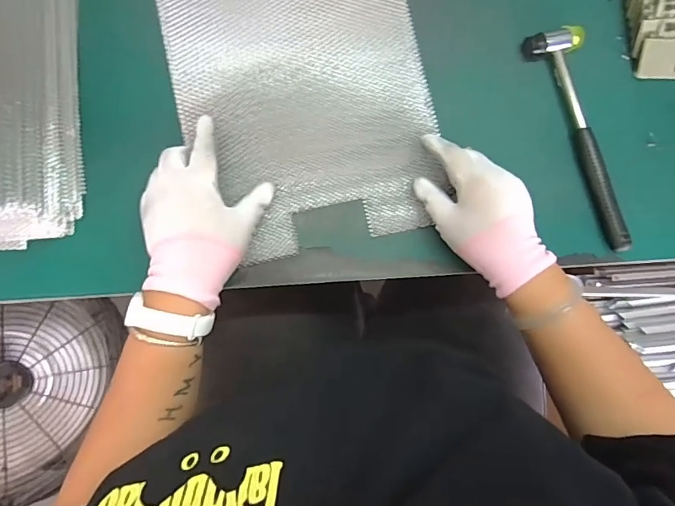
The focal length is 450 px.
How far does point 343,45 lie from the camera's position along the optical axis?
0.467 m

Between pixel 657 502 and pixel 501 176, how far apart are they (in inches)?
10.39

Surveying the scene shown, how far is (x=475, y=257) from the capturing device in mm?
409

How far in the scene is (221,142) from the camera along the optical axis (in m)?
0.450

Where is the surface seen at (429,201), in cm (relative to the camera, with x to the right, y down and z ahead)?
(9.0, -5.1, 43.4)

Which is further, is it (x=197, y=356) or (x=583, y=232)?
(x=583, y=232)

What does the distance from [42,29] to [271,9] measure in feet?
0.682

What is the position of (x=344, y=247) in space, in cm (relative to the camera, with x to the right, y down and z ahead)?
(0.9, -0.7, 45.7)

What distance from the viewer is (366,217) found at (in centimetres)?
45.9

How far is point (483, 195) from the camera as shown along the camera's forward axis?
390mm

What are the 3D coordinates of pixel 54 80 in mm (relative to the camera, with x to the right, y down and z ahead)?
(-258, -161, 433)

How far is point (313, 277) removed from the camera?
459mm

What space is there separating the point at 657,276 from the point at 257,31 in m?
0.602

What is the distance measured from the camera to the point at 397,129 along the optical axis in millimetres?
461

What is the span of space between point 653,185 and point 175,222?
1.645 ft

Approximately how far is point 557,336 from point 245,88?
377mm

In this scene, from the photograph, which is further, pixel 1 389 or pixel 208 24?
pixel 1 389

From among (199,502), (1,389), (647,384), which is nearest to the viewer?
(199,502)

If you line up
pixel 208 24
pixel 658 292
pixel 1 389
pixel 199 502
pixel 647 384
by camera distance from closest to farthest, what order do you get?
pixel 199 502
pixel 647 384
pixel 208 24
pixel 658 292
pixel 1 389

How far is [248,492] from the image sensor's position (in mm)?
257

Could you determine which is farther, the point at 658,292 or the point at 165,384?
the point at 658,292

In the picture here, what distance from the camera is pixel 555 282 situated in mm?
395

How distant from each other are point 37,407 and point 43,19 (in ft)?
2.463
